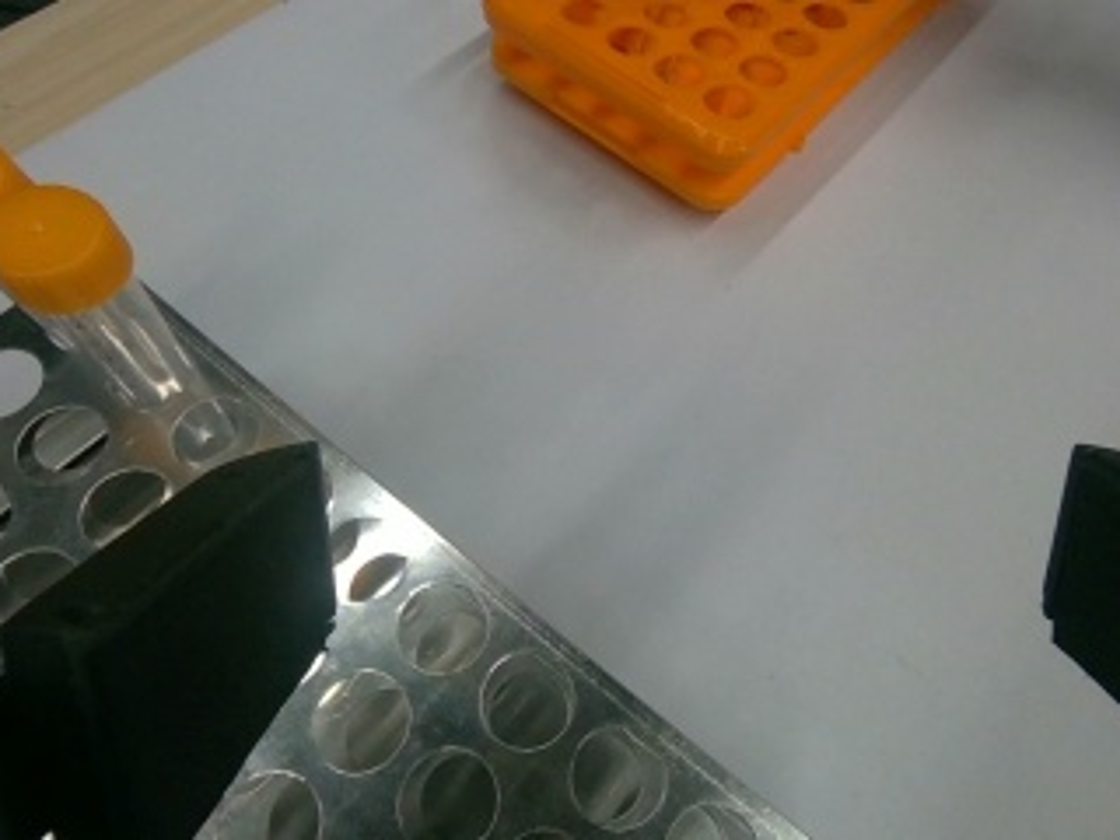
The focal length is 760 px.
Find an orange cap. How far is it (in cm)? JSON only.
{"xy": [54, 253], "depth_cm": 12.9}
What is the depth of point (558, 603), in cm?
23.4
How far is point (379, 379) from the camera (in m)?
0.262
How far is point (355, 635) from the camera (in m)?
0.155
